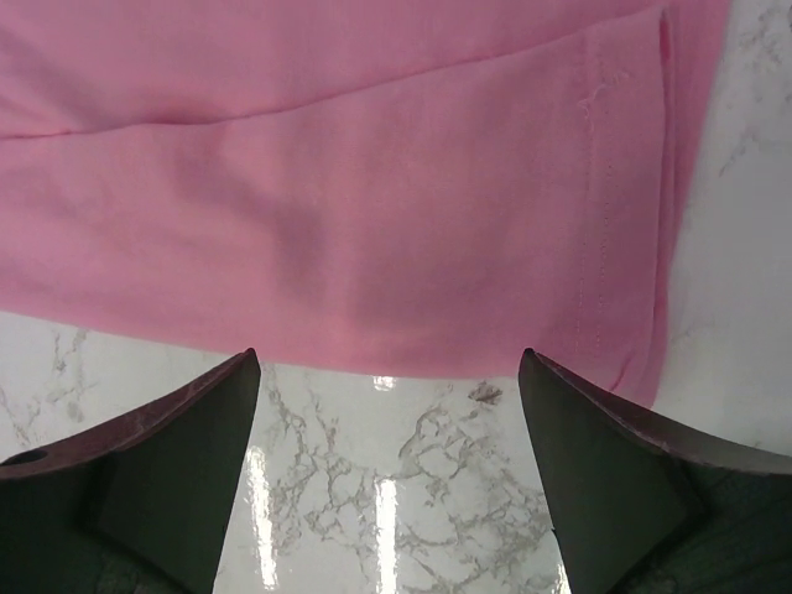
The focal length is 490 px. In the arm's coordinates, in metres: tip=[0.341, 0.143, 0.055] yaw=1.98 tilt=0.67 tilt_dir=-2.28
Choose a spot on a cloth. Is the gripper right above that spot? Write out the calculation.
Cloth: pixel (418, 188)
Going straight down, the gripper lands at: (428, 319)
Gap right in the image: about -0.004 m
Gap up in the image: about 0.051 m
Image right, in the arm's axes = (cos(yaw), sin(yaw)) = (cos(1.98), sin(1.98)) = (-0.398, 0.917)
Image up, in the arm's axes = (-sin(yaw), cos(yaw)) = (-0.917, -0.398)
Move = gap right * image right + gap up * image up = -0.004 * (-0.398, 0.917) + 0.051 * (-0.917, -0.398) = (-0.045, -0.024) m
New position = tip + move = (0.341, 0.143) + (-0.045, -0.024) = (0.296, 0.119) m
Length of the move = sqrt((-0.045)^2 + (-0.024)^2) = 0.051 m
Lined up (within 0.02 m)? 0.051 >= 0.02, so no
